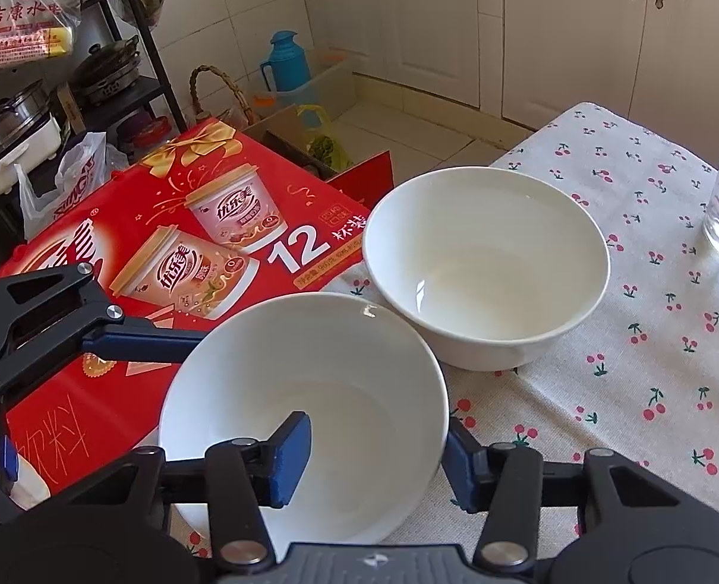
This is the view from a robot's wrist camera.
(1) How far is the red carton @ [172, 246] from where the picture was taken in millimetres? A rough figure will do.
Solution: Approximately 346mm
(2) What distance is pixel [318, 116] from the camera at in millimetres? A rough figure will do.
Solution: Approximately 1185mm
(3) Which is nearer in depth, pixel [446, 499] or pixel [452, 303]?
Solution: Pixel [446, 499]
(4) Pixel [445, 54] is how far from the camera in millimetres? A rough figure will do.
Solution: Approximately 1185mm
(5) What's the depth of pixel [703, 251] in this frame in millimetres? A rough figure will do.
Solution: Approximately 232mm
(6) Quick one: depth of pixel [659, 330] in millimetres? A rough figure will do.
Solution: Approximately 202mm
